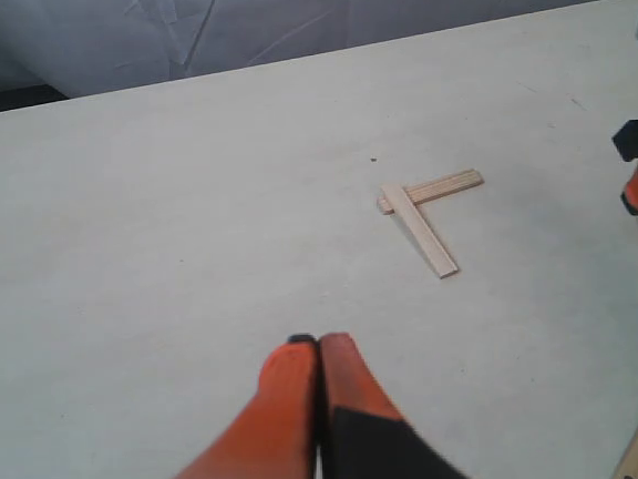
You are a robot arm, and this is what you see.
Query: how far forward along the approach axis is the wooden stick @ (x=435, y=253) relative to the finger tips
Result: 35.6 cm in the pointing direction.
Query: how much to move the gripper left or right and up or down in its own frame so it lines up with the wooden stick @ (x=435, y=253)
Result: Go 10.8 cm right and 12.4 cm down.
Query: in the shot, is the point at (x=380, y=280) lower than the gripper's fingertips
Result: No.
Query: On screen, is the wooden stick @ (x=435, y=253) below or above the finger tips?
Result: In the shot, the wooden stick @ (x=435, y=253) is above the finger tips.
